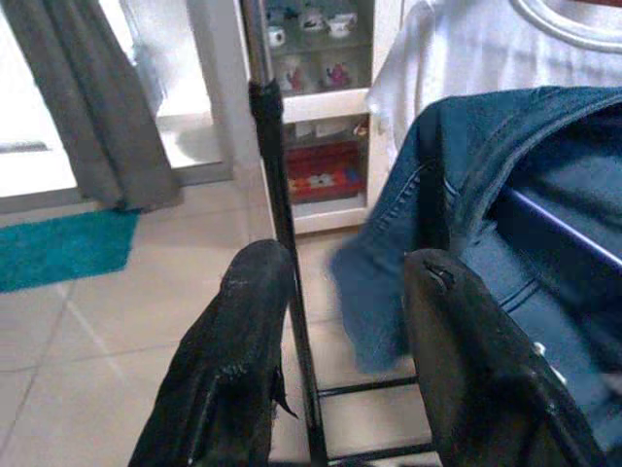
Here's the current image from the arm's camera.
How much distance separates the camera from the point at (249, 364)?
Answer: Approximately 0.060 meters.
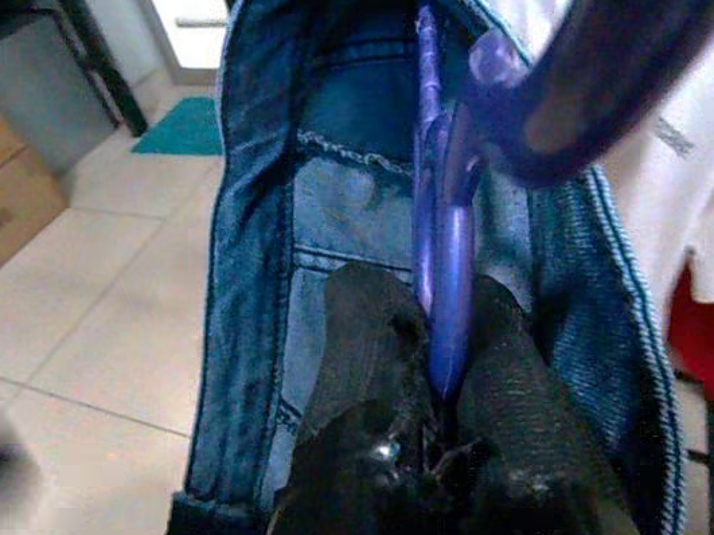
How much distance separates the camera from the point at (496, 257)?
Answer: Approximately 0.125 meters.
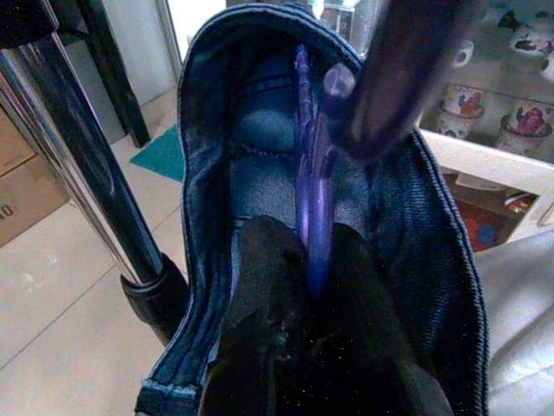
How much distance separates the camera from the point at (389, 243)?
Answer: Approximately 0.112 meters.
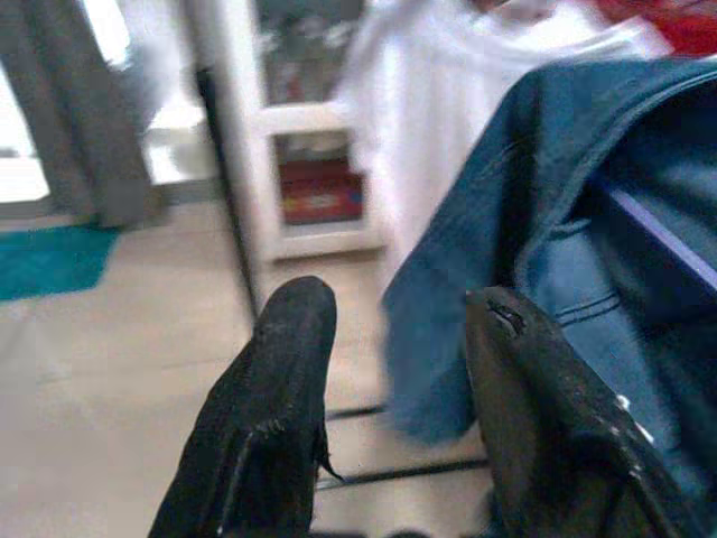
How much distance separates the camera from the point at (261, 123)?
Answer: Approximately 0.981 meters.
